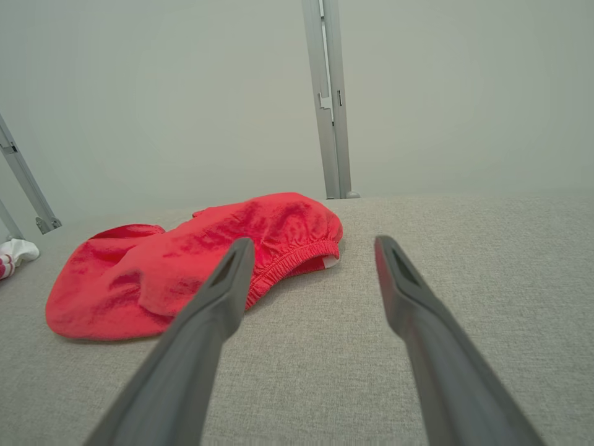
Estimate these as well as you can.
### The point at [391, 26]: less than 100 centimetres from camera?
Yep

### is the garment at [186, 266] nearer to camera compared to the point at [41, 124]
Yep

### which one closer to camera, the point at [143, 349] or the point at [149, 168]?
The point at [143, 349]

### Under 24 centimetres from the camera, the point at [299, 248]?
Nope

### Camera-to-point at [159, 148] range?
Approx. 88.4 centimetres

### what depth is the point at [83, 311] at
Approx. 29.1 centimetres

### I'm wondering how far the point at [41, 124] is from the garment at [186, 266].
Approx. 100.7 centimetres

